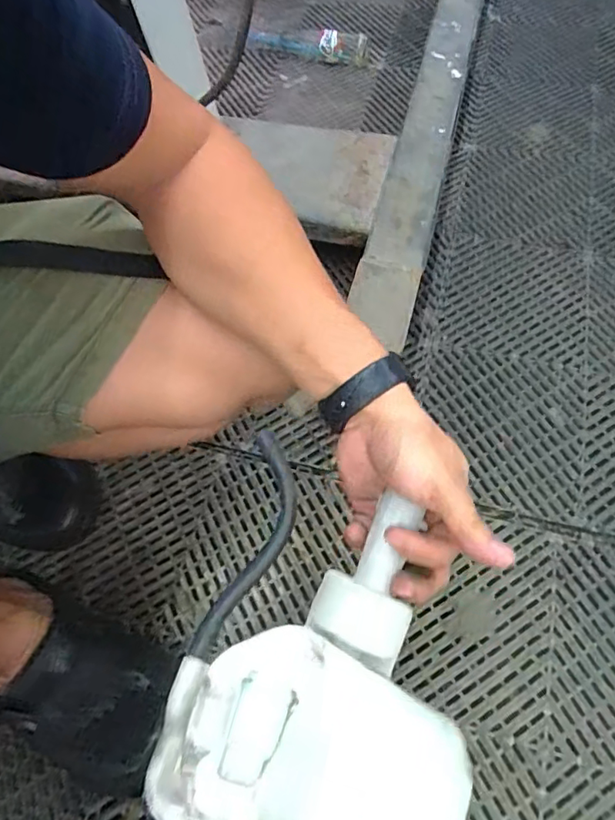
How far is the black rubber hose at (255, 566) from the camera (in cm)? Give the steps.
Opposite edges: (273, 433), (198, 658)
True span ≈ 16.1 cm
Span in pixels = √((273 − 198)² + (658 − 433)²) = 237 px
Focal length ≈ 550 px
Distance from the camera = focal length × true span ÷ span in pixels = 550 × 16.1 ÷ 237 = 37.4 cm
